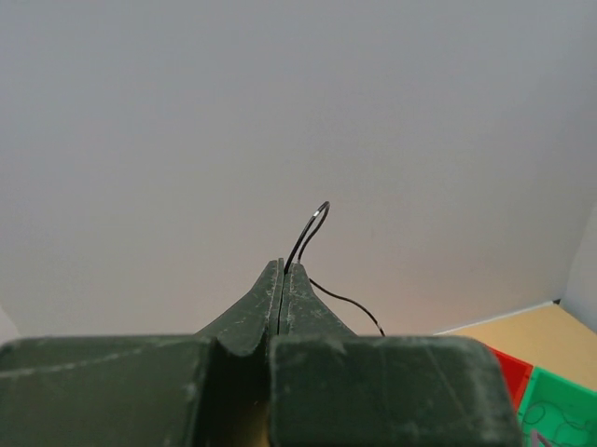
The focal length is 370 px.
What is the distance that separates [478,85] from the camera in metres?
0.60

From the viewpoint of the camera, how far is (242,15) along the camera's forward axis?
1.505ft

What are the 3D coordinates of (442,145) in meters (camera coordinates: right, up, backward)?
(0.248, 0.146, -0.638)

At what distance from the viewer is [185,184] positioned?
55.1 cm

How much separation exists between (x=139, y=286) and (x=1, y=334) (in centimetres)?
20.5

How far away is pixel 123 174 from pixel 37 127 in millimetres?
113

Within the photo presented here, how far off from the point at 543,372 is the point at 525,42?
1.939 ft

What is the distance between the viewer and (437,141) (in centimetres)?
63.1

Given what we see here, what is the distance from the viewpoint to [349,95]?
21.65 inches

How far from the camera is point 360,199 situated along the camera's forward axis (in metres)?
0.65

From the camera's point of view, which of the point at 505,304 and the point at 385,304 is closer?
the point at 385,304

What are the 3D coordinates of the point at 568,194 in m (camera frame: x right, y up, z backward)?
(0.573, 0.074, -0.773)

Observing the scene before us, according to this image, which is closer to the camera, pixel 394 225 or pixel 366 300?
pixel 394 225

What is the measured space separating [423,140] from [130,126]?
1.513ft

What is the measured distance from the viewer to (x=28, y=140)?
465 mm

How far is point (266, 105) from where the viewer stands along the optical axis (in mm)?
524

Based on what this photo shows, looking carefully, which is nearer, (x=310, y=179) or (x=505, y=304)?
(x=310, y=179)
